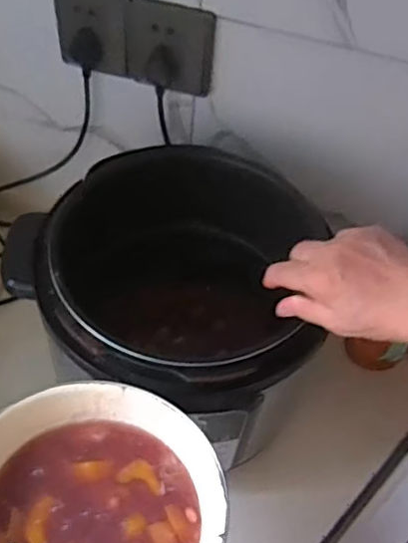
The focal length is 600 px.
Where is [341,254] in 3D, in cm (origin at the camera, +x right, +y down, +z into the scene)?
(9.8, -0.7, 46.1)

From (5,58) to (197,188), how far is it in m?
0.30

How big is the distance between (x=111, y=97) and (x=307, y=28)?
246 mm

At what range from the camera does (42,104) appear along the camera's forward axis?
2.635 ft

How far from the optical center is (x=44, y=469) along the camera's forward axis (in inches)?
18.00

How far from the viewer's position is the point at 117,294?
666 millimetres

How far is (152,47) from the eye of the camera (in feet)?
2.28

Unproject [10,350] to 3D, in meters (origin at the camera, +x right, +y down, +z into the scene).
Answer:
(-0.268, 0.111, 0.809)

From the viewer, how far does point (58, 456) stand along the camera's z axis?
466 millimetres

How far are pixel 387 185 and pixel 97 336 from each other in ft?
1.52

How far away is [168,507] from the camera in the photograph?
44.5cm

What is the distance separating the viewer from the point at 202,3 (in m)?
0.65

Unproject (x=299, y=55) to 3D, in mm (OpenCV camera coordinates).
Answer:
(109, -243, 800)

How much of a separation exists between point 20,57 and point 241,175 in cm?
31.6

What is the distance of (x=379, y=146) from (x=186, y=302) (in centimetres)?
30.3

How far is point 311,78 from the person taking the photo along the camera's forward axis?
0.81 m

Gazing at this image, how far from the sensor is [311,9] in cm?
63.0

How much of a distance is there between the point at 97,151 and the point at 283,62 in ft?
0.83
